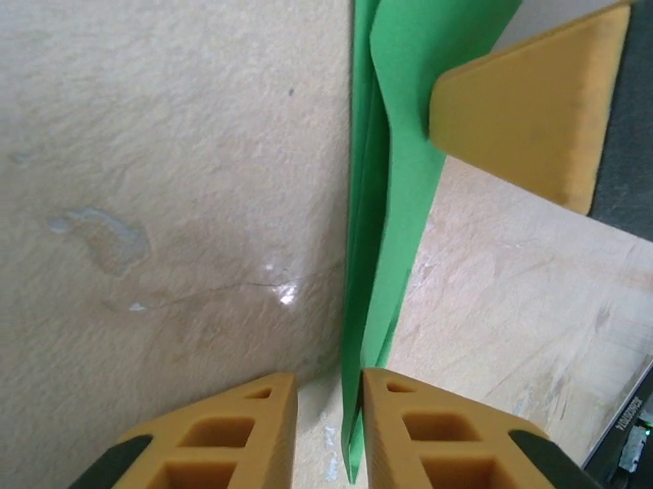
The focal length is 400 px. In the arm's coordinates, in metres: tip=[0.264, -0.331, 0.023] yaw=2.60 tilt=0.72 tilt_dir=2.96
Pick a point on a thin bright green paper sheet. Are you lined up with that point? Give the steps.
Thin bright green paper sheet: at (409, 41)
Spot straight below the gripper: (309, 375)
Error right in the picture ≈ 0.026 m
Error up in the picture ≈ 0.080 m
Picture right, in the arm's axes = (cos(yaw), sin(yaw)) = (cos(2.60), sin(2.60)) = (-0.857, 0.516)
Picture up, in the arm's axes = (-sin(yaw), cos(yaw)) = (-0.516, -0.857)
Move = error right × picture right + error up × picture up = 0.026 × (-0.857, 0.516) + 0.080 × (-0.516, -0.857) = (-0.064, -0.055) m
Goal = tip + move = (0.264, -0.331) + (-0.064, -0.055) = (0.200, -0.386) m
Length of the move = √((-0.064)² + (-0.055)²) = 0.084 m
Lined up (within 0.02 m)? 0.084 ≥ 0.02, so no
